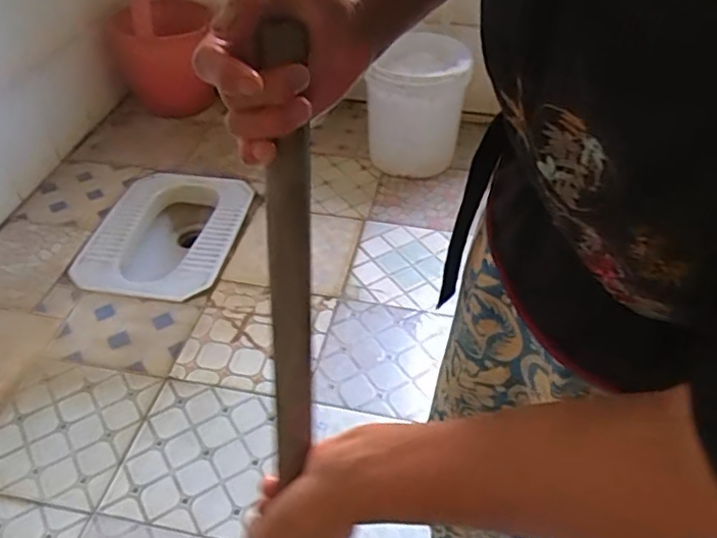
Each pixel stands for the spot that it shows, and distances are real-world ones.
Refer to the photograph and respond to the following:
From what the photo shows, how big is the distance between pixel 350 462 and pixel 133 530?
843mm

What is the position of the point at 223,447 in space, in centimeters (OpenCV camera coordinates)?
(-25.5, 33.8, 117.5)

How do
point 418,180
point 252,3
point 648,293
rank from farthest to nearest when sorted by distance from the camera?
point 418,180 > point 252,3 > point 648,293

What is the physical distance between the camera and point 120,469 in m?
1.140

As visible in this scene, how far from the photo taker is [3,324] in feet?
4.441

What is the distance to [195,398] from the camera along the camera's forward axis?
1250 mm

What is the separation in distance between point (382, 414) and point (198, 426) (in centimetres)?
36.4

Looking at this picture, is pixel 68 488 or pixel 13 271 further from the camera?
pixel 13 271

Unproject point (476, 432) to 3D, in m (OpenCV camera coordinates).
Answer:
(0.065, 0.091, 0.344)

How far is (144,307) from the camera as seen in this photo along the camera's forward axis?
1424mm

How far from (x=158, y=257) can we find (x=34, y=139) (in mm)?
449

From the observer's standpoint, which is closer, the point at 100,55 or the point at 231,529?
the point at 231,529

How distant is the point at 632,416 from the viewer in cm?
29.3

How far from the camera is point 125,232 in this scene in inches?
63.23

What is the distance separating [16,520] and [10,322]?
466 millimetres

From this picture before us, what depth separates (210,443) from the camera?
46.46 inches

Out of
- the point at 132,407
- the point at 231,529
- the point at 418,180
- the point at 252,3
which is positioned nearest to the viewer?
the point at 252,3

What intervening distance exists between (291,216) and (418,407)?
95.7 cm

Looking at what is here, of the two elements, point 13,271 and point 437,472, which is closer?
point 437,472

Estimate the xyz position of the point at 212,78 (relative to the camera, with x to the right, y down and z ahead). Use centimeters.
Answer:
(-7.8, -10.1, 33.2)

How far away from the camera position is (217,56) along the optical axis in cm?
32.3

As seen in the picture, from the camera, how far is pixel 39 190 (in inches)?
65.38

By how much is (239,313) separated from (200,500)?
43.7cm
